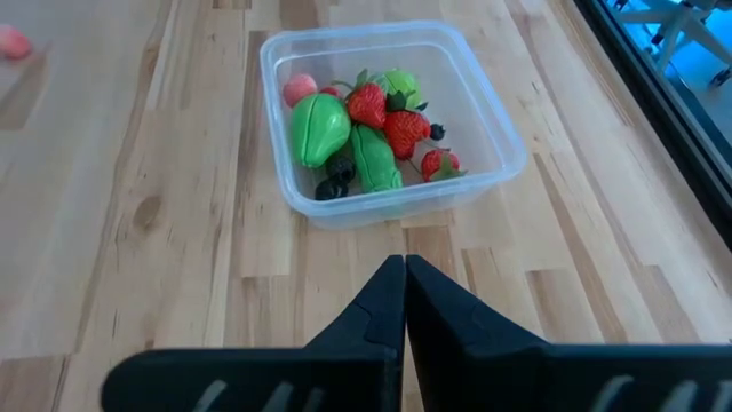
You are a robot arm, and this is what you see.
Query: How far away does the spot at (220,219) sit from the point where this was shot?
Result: 29.0 cm
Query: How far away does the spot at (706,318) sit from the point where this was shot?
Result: 28.5 cm
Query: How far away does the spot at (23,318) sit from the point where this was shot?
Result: 24.3 cm
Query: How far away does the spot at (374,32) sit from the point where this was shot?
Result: 31.7 cm
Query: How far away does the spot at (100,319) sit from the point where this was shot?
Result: 24.7 cm
